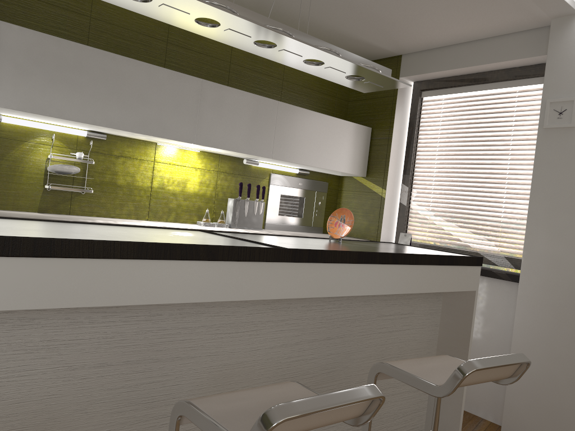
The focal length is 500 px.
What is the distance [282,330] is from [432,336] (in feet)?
3.90

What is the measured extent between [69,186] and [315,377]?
6.32 ft

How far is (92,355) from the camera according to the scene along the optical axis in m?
1.67

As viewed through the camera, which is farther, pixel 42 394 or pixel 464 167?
pixel 464 167

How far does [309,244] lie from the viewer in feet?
7.62

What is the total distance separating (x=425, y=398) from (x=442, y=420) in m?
0.15

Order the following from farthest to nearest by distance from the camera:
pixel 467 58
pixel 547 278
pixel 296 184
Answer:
pixel 296 184, pixel 467 58, pixel 547 278

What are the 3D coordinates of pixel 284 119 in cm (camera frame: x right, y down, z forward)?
(-2, -72, 373)

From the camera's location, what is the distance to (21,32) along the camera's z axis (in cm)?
257

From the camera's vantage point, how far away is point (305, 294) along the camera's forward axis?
199 centimetres

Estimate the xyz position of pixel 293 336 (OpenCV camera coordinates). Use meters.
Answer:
(0.03, 0.55, 2.24)

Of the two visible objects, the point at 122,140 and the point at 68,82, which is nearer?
the point at 68,82

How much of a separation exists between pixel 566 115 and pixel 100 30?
2.94 m

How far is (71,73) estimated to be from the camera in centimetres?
275

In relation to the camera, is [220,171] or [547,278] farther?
[220,171]

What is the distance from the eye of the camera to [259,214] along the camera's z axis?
12.7 feet

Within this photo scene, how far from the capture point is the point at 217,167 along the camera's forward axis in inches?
149

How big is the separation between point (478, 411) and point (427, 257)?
1611 mm

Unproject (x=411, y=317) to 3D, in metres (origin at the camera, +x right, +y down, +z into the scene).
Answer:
(0.70, 0.58, 2.81)

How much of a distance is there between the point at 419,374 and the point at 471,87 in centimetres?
276

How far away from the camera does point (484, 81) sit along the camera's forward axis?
377cm

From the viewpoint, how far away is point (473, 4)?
121 inches

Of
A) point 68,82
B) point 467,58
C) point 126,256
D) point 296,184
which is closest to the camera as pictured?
point 126,256
